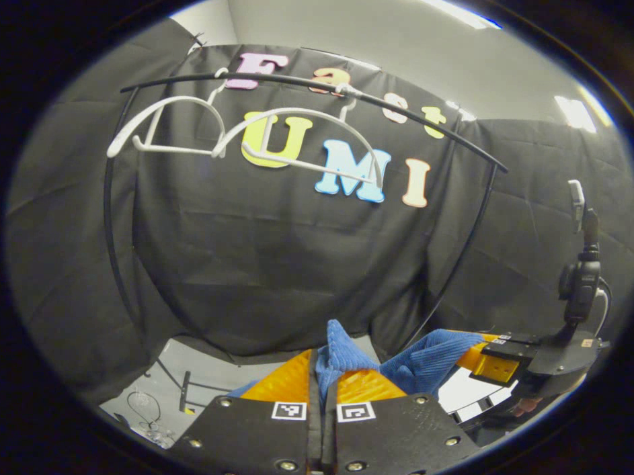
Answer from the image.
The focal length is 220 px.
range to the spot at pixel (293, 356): 43.0 inches
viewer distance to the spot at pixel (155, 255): 32.4 inches
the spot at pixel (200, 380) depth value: 28.6 inches
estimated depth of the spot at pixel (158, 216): 31.2 inches
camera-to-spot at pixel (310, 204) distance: 39.4 inches
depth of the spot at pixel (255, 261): 38.1 inches
